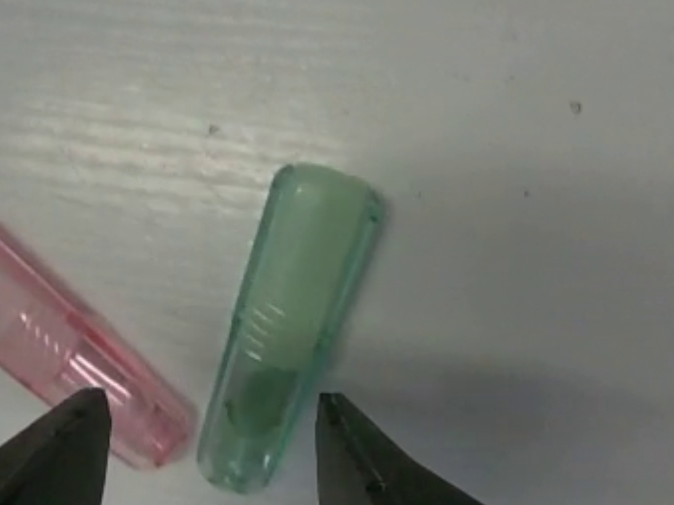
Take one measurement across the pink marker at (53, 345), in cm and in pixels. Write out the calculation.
Physical span ~ 2.6 cm
Edges: (23, 381), (87, 305)
Span in the image = sqrt((87 - 23)**2 + (381 - 305)**2) = 99 px
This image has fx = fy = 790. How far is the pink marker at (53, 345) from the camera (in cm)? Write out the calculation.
Depth = focal length * physical span / span in the image = 790 * 2.6 / 99 = 20.7 cm
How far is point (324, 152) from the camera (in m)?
0.195
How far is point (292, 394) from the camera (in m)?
0.196
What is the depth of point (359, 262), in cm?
19.2
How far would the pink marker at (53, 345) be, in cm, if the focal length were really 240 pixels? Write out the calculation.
Depth = focal length * physical span / span in the image = 240 * 2.6 / 99 = 6.3 cm
